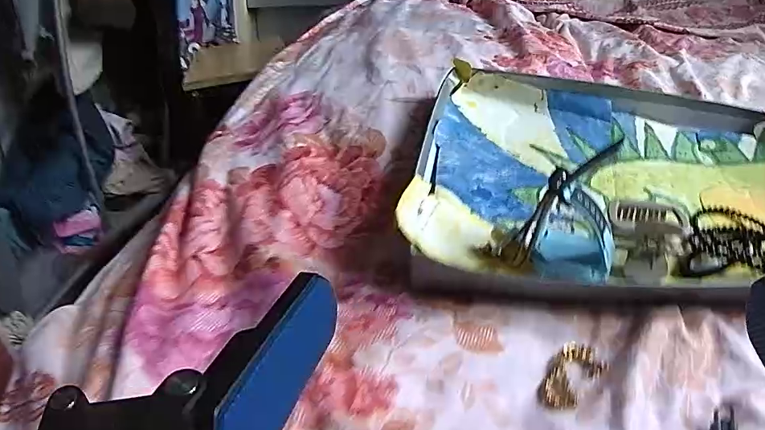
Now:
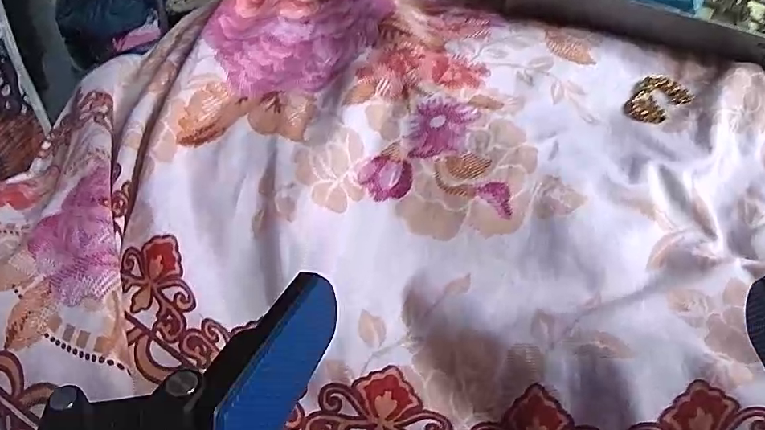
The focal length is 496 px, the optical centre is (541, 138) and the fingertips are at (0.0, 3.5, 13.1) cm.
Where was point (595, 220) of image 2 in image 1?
out of view
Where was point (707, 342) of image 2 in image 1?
out of view
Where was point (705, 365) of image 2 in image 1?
out of view
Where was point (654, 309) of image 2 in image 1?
out of view
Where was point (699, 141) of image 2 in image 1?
[612, 426]
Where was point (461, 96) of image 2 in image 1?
[372, 425]
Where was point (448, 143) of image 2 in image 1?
out of view
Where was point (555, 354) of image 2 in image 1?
out of view
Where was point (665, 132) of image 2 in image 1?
[577, 422]
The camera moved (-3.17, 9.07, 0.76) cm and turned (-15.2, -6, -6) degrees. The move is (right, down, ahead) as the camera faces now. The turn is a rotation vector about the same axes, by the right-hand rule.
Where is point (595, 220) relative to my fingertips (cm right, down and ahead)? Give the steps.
In image 1: out of view, so can't triangulate
Depth by eye ≈ 20.0 cm
Right of the camera = (x - centre x) × depth / focal length = (595 - 541) × 20.0 / 496 = 2.2 cm
Down from the camera = (y - centre y) × depth / focal length = (220 - 138) × 20.0 / 496 = 3.3 cm
From the fingertips = (right, down, depth) - fingertips = (2.2, 3.3, 20.0) - (0.0, 3.5, 13.1) = (2.2, -0.2, 6.9) cm
Would closing now pinch that exact spot? no
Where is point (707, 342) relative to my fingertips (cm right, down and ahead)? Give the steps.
In image 1: out of view, so can't triangulate
Depth by eye ≈ 15.2 cm
Right of the camera ≈ 5.6 cm
Down from the camera ≈ 7.0 cm
From the fingertips = (right, down, depth) - fingertips = (5.6, 7.0, 15.2) - (0.0, 3.5, 13.1) = (5.6, 3.5, 2.1) cm
Would closing now pinch that exact spot? no
